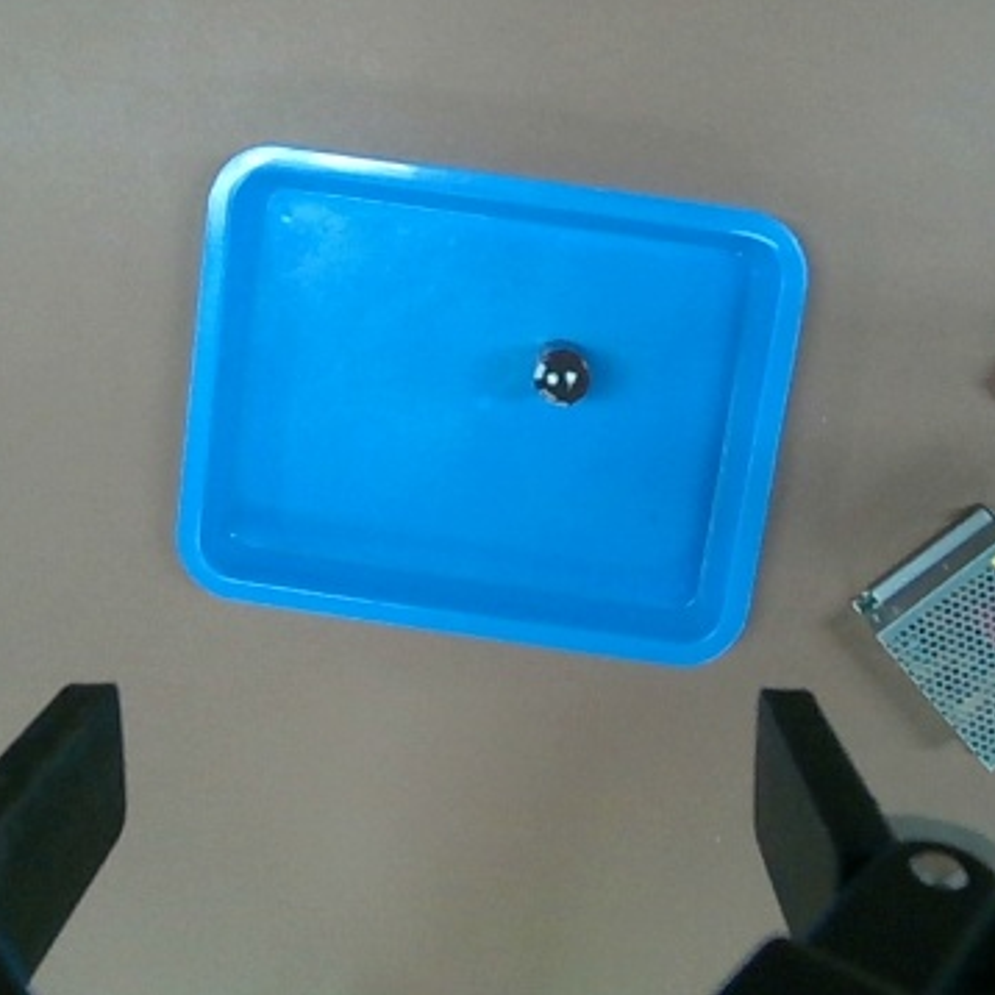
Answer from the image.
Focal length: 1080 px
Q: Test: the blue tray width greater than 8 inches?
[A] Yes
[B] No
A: [A] Yes
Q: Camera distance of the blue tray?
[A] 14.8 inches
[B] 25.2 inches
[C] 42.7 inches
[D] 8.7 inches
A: [B] 25.2 inches
